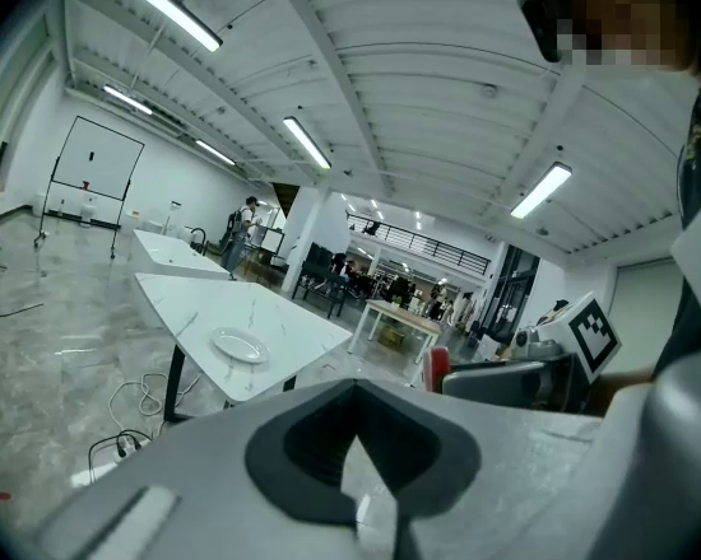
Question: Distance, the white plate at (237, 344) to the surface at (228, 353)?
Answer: Around 0.2 feet

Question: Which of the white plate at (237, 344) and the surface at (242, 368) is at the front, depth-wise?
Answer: The surface at (242, 368)

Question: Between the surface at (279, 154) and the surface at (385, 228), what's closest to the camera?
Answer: The surface at (279, 154)

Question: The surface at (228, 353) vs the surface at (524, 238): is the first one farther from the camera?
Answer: No

